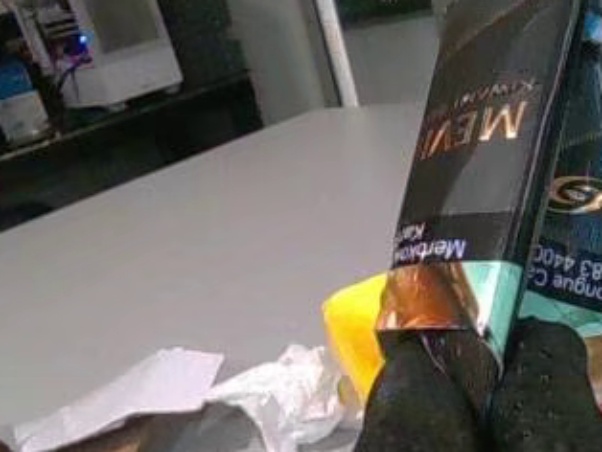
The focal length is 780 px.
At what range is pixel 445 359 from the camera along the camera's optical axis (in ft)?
0.30

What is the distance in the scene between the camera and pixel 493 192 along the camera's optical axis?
97mm

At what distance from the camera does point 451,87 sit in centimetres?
11.5

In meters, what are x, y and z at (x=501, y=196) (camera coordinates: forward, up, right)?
(0.096, 0.004, 0.025)

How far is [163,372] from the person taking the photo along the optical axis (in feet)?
1.09

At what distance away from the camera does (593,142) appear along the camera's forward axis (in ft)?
0.38

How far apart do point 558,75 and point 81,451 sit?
0.26m

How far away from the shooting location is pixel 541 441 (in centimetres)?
6.9

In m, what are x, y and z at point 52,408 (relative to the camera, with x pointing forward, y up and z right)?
(0.381, -0.088, -0.117)

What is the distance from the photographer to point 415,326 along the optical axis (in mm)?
96

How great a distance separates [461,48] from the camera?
0.389 feet

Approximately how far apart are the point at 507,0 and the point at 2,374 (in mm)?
401

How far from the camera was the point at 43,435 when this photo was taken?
12.87 inches

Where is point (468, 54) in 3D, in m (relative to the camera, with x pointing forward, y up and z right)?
(0.116, 0.025, 0.025)
